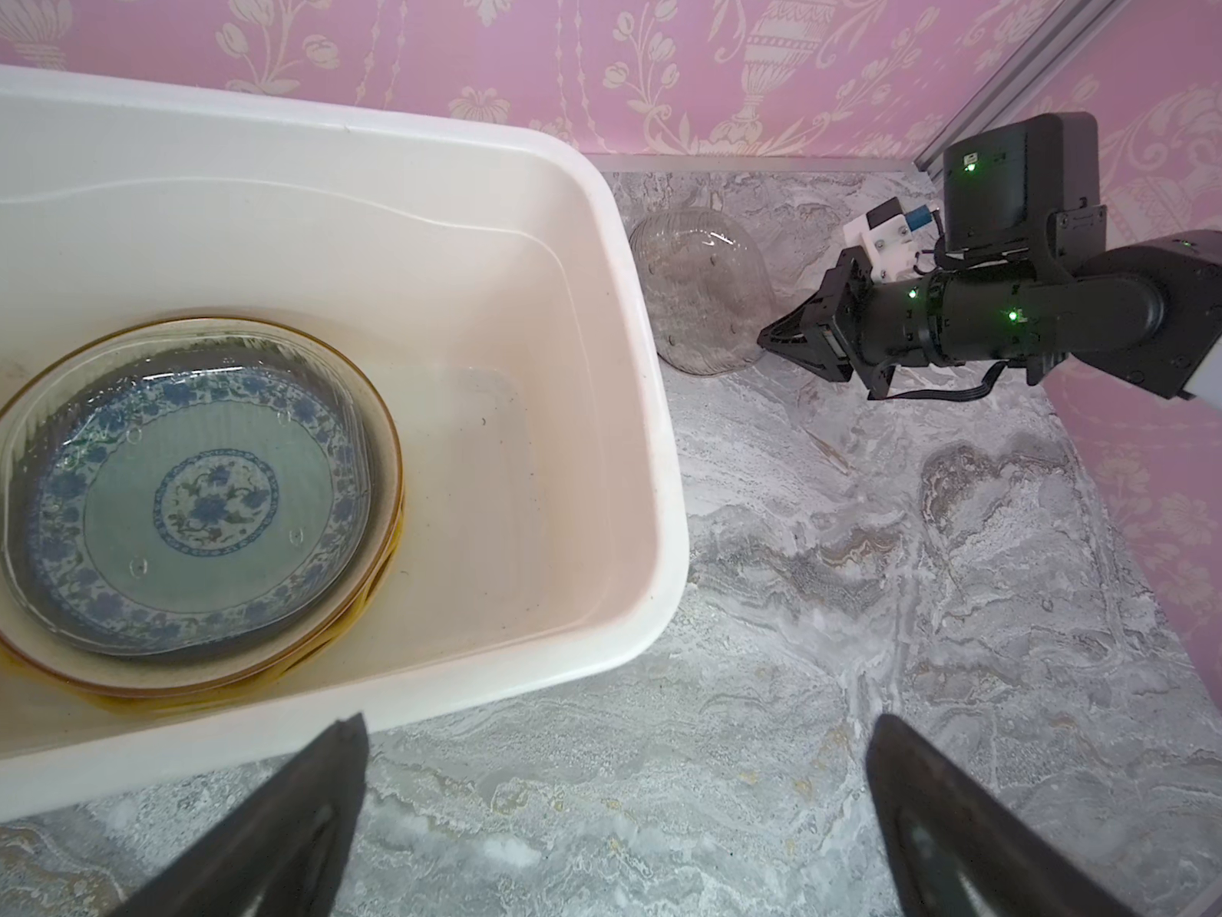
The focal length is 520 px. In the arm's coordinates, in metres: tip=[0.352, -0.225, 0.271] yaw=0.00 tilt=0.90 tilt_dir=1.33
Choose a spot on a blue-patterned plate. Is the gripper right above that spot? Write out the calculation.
Blue-patterned plate: at (189, 488)
Where the gripper would land: (489, 704)
Offset right in the image ≈ -0.165 m
Offset up in the image ≈ 0.099 m
Image right, in the arm's axes = (cos(yaw), sin(yaw)) = (cos(0.00), sin(0.00)) = (1.000, 0.000)
Image up, in the arm's axes = (-sin(yaw), cos(yaw)) = (0.000, 1.000)
Move = offset right * image right + offset up * image up = -0.165 * (1.000, 0.000) + 0.099 * (0.000, 1.000) = (-0.165, 0.099) m
Target = tip + move = (0.352, -0.225) + (-0.165, 0.099) = (0.187, -0.126) m
Distance to move = sqrt((-0.165)^2 + 0.099^2) = 0.192 m
Lined up (within 0.02 m)? 0.192 >= 0.02, so no
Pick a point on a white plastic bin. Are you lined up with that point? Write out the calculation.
White plastic bin: at (93, 206)
Where the gripper would land: (489, 704)
Offset right in the image ≈ -0.199 m
Offset up in the image ≈ 0.194 m
Image right, in the arm's axes = (cos(yaw), sin(yaw)) = (cos(0.00), sin(0.00)) = (1.000, 0.000)
Image up, in the arm's axes = (-sin(yaw), cos(yaw)) = (0.000, 1.000)
Move = offset right * image right + offset up * image up = -0.199 * (1.000, 0.000) + 0.194 * (0.000, 1.000) = (-0.199, 0.194) m
Target = tip + move = (0.352, -0.225) + (-0.199, 0.194) = (0.153, -0.031) m
Distance to move = sqrt((-0.199)^2 + 0.194^2) = 0.278 m
Lined up (within 0.02 m)? 0.278 >= 0.02, so no
